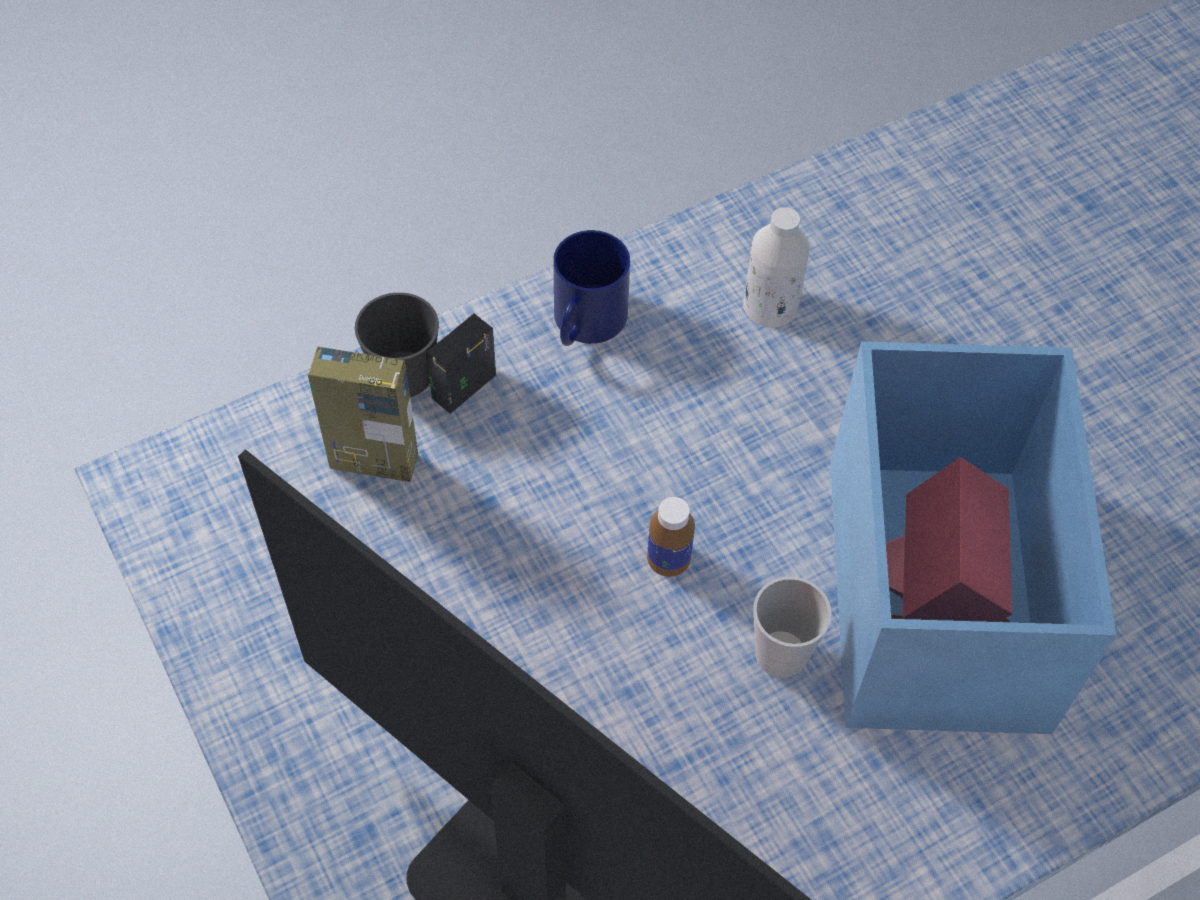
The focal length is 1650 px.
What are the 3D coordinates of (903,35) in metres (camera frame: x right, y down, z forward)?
(0.628, -0.857, 3.420)

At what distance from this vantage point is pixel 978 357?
1.57 meters

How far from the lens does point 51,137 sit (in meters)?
3.24

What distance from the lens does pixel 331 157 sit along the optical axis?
322.0cm

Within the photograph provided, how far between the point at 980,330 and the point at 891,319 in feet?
0.33

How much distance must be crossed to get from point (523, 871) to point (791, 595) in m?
0.39

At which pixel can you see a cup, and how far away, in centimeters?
[789,622], 162.9 centimeters

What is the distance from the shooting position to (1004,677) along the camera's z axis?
148.7 cm

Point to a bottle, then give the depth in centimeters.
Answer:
[671, 538], 161.8 centimeters

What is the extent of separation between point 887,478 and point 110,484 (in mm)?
814

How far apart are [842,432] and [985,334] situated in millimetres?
278

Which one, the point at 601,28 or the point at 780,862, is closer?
the point at 780,862

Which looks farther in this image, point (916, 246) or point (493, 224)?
point (493, 224)

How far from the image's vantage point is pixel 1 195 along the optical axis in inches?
124.26

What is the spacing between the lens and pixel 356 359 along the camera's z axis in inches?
63.10

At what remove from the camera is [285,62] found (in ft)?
11.00

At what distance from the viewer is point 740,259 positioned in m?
1.90

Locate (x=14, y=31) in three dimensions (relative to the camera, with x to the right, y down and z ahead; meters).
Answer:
(-1.199, -0.857, 3.387)
